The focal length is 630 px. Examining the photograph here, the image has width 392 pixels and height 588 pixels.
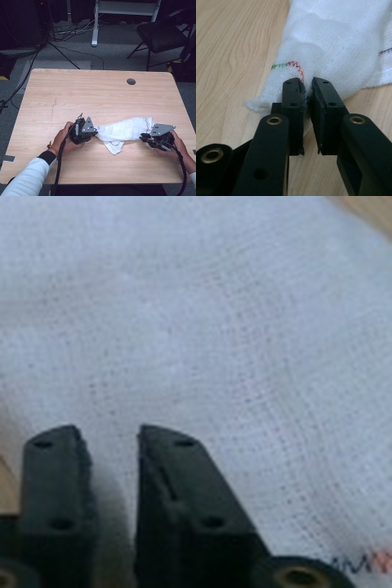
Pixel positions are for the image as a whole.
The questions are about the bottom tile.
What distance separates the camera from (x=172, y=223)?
0.380ft

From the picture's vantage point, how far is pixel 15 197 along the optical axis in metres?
0.105

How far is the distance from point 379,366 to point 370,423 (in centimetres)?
1.2

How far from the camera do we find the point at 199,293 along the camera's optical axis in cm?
11.1

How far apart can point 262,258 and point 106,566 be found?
62 millimetres

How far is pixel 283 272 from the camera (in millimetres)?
120

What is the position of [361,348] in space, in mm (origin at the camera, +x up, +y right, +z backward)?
(7, 27, -117)

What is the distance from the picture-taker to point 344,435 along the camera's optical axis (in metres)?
0.106

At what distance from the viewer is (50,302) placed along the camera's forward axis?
0.327ft

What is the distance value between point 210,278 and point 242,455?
32mm

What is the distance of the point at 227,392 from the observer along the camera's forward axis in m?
0.105

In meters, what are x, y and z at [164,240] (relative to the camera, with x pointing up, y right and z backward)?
(0.026, -0.006, -0.112)

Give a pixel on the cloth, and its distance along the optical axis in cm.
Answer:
(199, 304), 11.0 cm

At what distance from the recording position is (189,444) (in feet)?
0.292
